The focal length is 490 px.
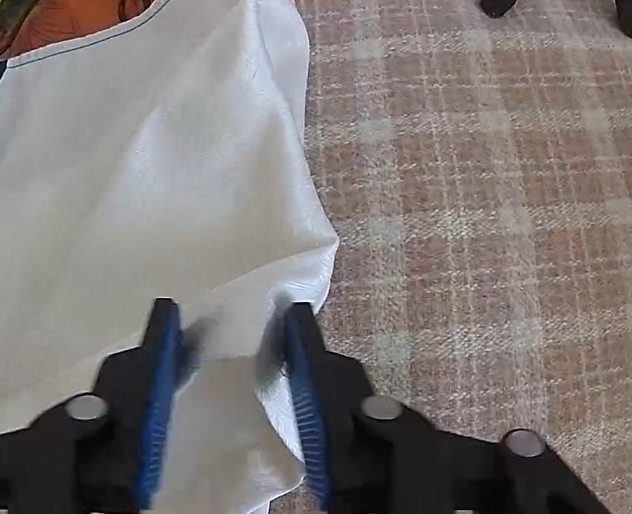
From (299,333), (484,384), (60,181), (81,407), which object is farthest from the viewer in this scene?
(60,181)

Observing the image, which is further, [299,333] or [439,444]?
[299,333]

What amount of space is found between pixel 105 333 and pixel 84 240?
3.2cm

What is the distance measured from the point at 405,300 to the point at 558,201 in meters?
0.063

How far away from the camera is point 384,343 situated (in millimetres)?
141

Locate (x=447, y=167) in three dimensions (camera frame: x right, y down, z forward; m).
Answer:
(0.044, -0.028, 0.155)

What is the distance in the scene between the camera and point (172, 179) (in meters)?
0.144

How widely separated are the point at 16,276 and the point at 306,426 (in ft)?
0.411

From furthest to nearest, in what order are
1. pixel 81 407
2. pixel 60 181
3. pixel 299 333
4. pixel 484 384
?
pixel 60 181, pixel 484 384, pixel 299 333, pixel 81 407

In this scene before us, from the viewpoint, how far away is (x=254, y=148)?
0.145 m

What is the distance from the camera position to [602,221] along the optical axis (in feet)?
0.478

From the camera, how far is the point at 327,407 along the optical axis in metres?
0.084

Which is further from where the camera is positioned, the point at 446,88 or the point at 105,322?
the point at 446,88

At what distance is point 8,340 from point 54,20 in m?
0.154

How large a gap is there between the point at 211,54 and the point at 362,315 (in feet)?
0.327

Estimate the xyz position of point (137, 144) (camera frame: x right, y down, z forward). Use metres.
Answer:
(-0.059, -0.037, 0.152)

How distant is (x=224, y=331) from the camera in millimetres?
113

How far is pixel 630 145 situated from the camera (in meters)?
0.152

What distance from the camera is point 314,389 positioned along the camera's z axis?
8.8cm

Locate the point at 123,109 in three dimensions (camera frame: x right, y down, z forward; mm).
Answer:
(-69, -53, 160)

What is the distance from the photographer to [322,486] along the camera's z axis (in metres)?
0.072

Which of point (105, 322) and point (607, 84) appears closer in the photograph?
point (105, 322)

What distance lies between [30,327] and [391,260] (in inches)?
4.79
